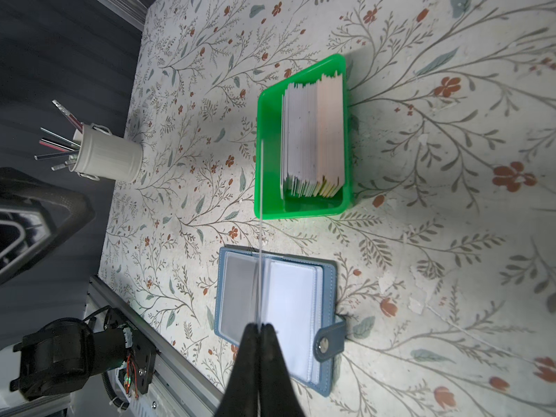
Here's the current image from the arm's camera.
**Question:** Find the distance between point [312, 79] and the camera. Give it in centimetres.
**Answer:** 22.1cm, roughly.

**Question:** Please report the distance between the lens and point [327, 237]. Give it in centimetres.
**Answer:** I'd say 22.9cm.

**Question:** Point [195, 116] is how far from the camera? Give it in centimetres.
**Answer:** Looks like 40.1cm.

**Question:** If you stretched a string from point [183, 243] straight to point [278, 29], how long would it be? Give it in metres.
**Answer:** Estimated: 0.323m.

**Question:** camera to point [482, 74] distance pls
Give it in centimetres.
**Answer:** 17.7cm from the camera.

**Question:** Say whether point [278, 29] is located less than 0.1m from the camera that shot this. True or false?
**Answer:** false

